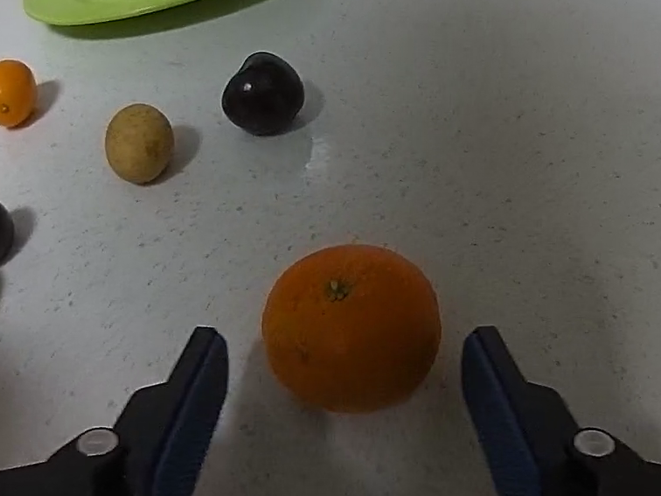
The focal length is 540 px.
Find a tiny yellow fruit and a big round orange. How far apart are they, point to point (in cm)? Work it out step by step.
Tiny yellow fruit: at (140, 142), depth: about 17.7 cm
Big round orange: at (353, 327), depth: about 10.9 cm
Offset in the image plane: about 8.6 cm
Depth offset = 17.7 - 10.9 = 6.8 cm
Total distance = sqrt(offset in the image plane^2 + depth offset^2) = sqrt(8.6^2 + 6.8^2) = 11.0 cm
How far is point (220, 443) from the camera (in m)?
0.123
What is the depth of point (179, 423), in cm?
8.2
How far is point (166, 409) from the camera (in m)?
0.084
